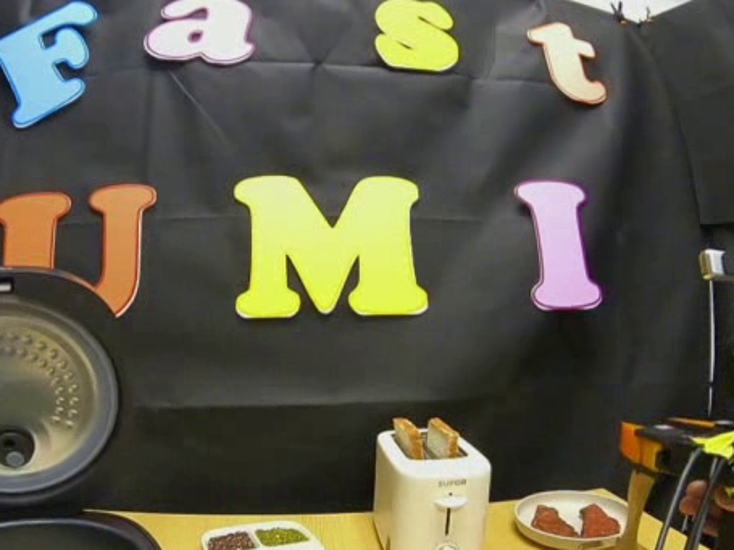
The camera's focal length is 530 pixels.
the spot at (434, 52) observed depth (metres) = 1.001
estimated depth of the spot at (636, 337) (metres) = 0.897
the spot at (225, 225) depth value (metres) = 0.872
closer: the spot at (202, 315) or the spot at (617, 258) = spot at (202, 315)
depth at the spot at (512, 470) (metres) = 0.845
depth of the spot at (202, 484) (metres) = 0.760
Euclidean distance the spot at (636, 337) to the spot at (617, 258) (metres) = 0.177
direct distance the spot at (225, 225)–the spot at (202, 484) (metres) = 0.510
